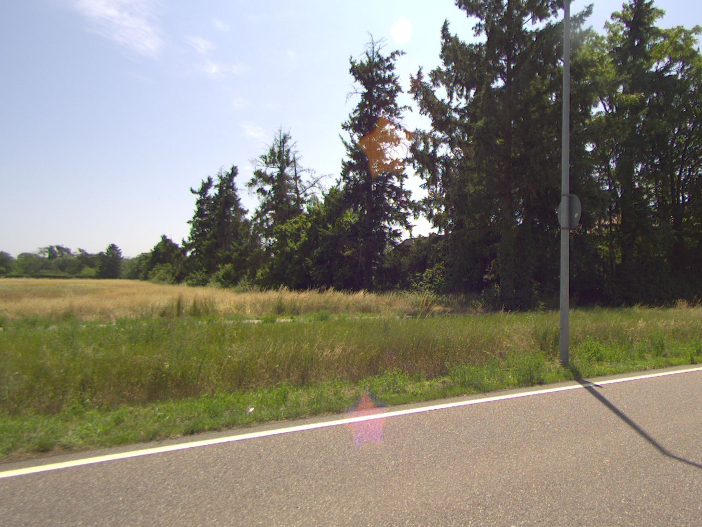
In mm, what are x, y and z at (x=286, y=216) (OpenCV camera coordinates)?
(-6866, -4905, 52214)

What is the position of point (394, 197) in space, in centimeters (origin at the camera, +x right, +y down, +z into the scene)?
(370, -538, 4031)

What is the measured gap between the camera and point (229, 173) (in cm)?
7857

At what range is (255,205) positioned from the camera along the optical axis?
58.1m

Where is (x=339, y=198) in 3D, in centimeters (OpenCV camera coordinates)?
(-87, -529, 4049)

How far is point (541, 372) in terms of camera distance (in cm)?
692

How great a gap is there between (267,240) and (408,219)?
17012mm

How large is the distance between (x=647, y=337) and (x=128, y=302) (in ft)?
61.4

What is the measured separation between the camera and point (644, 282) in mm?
29015

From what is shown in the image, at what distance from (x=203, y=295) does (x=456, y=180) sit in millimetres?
15377

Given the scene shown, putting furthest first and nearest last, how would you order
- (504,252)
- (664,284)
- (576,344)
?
(664,284) > (504,252) > (576,344)

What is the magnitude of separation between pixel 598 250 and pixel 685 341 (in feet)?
76.0

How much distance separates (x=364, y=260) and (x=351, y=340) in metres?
32.5

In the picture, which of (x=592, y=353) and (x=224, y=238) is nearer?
(x=592, y=353)

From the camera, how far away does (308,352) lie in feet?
22.1

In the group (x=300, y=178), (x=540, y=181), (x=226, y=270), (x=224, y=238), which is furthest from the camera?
(x=224, y=238)

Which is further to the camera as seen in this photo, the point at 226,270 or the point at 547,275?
the point at 226,270

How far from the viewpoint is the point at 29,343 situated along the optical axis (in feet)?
24.1

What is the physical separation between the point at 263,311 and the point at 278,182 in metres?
33.9

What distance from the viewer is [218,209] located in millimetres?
76216

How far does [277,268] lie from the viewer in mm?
41629

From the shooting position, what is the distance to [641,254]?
27934mm
